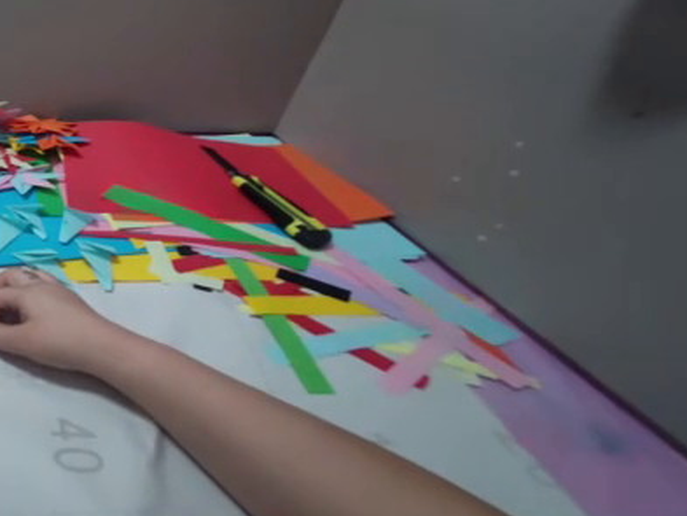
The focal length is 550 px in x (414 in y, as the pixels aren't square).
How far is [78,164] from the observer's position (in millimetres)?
605

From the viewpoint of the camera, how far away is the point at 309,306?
56.3 centimetres

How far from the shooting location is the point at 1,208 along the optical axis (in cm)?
49.4

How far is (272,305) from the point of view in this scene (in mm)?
541

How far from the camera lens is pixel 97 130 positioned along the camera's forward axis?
0.675m

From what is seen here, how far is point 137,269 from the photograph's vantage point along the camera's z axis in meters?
0.508

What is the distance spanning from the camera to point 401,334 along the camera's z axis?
0.583 m

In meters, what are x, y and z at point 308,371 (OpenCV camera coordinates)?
(-0.024, 0.112, 0.501)

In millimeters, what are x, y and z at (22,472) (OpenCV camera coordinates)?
(-163, 176, 318)

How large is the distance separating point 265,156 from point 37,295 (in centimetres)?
48.4

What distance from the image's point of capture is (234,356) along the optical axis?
1.566 feet

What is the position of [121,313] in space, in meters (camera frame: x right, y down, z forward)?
(-0.152, 0.069, 0.462)

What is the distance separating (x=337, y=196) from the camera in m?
0.741

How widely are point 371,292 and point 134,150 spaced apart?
12.12 inches
